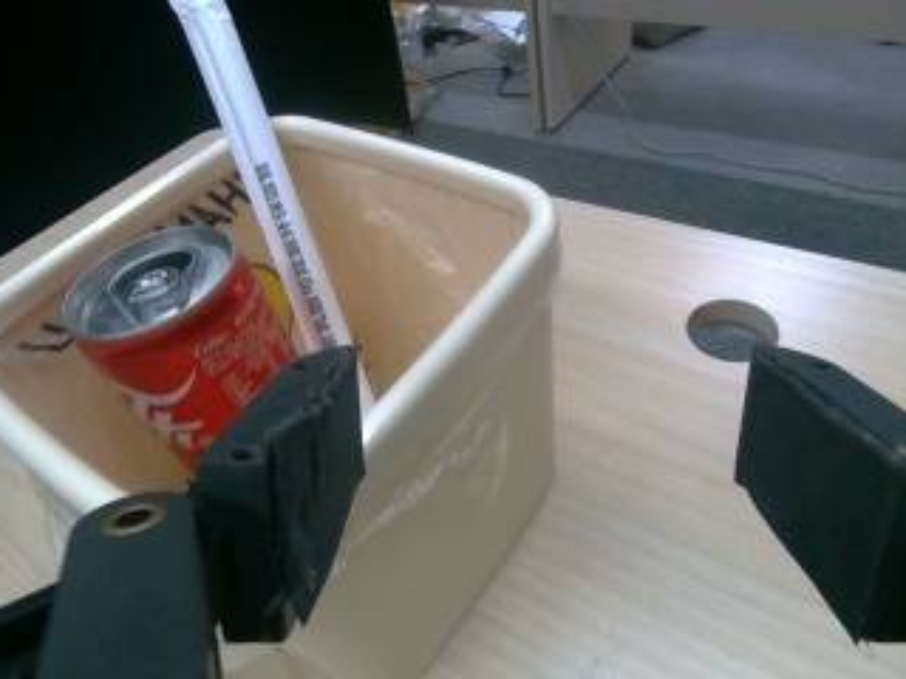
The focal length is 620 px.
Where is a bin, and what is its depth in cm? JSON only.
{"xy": [434, 227], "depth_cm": 25.0}
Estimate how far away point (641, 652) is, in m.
0.24
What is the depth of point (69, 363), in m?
0.23
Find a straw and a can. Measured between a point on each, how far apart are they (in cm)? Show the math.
Straw: at (298, 278), depth ≈ 24.7 cm
Can: at (171, 321), depth ≈ 17.7 cm
Offset across the image ≈ 2.4 cm
Depth offset = 24.7 − 17.7 = 7.0 cm
Total distance = √(offset across the image² + depth offset²) = √(2.4² + 7.0²) = 7.4 cm
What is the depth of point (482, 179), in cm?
21.8
